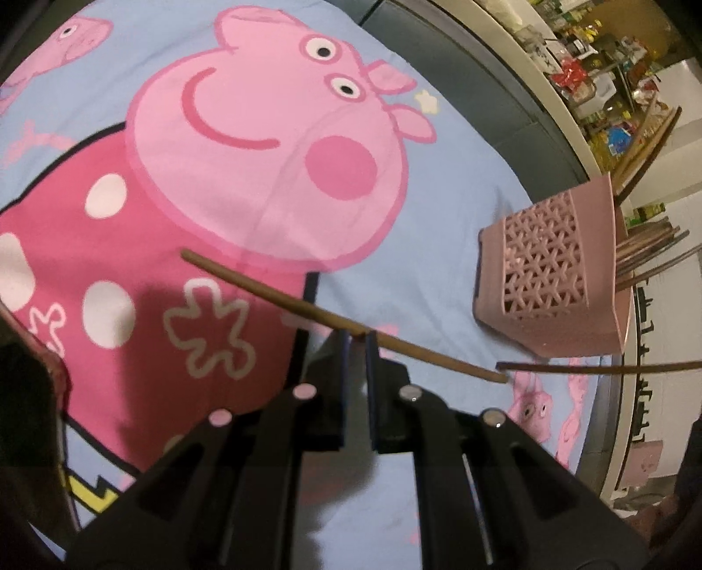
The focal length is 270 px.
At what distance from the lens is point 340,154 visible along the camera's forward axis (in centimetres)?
14.5

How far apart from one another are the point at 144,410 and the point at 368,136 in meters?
0.194

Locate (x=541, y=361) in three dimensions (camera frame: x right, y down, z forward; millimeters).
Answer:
(205, 92, 238)

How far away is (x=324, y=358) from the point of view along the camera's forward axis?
9.8 cm

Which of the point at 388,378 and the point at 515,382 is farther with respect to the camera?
the point at 515,382

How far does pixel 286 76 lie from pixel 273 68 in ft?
0.039

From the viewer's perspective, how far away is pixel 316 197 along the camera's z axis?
0.132 meters

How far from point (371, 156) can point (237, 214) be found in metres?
0.091

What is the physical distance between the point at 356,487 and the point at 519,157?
0.679m

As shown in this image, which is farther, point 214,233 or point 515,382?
point 515,382

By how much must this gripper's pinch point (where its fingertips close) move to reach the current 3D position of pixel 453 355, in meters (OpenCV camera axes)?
(0.064, 0.016, 0.035)

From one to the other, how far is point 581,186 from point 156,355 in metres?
0.250

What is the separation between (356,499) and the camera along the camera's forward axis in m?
0.116

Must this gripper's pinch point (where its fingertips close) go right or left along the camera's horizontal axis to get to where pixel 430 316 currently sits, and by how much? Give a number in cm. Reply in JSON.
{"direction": "right", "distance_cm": 4.5}

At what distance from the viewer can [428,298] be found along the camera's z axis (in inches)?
6.32

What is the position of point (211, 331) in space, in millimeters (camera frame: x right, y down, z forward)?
(-59, 22, 97)

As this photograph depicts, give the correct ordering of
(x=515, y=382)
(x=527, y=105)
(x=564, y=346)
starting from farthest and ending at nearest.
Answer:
1. (x=527, y=105)
2. (x=515, y=382)
3. (x=564, y=346)

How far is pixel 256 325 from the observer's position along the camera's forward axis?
0.353ft

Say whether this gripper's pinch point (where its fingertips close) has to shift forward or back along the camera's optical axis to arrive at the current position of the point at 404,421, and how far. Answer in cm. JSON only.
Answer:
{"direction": "back", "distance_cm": 6.0}

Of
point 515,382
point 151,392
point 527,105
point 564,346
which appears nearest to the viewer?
point 151,392

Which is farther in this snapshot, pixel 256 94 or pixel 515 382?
pixel 515 382

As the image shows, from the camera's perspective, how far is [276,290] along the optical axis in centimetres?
11.4

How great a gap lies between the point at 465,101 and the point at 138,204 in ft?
1.664

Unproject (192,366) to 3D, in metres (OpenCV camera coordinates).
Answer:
(-0.066, 0.036, 0.091)

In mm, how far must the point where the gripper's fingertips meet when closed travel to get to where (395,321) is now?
28

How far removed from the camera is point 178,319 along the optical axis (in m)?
0.091

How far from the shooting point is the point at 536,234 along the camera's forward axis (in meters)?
0.151
